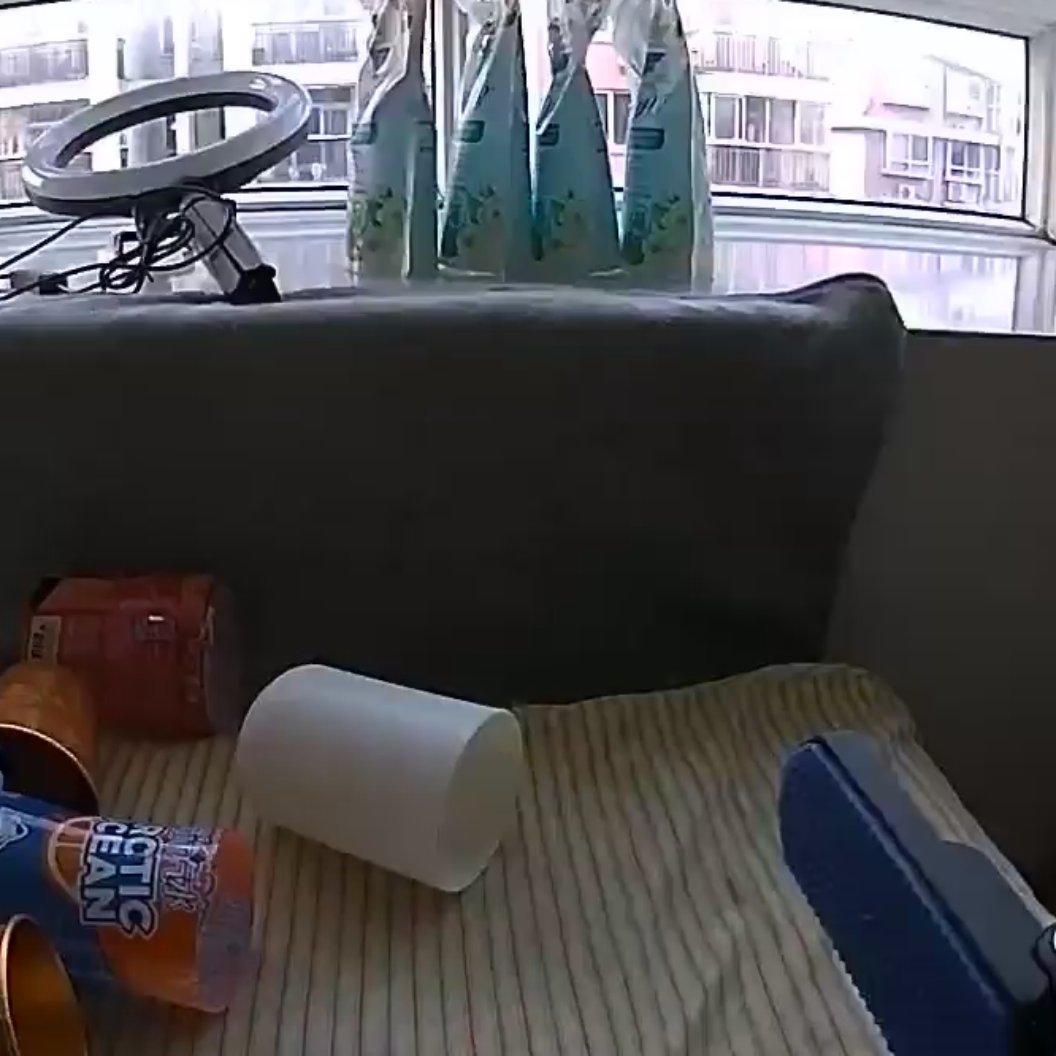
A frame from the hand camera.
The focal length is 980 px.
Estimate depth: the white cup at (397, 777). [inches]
13.3 in.
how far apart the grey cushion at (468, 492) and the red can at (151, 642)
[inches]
6.8 in.
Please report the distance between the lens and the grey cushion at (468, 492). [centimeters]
49.3 cm.
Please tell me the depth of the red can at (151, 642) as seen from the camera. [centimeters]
44.3 cm.
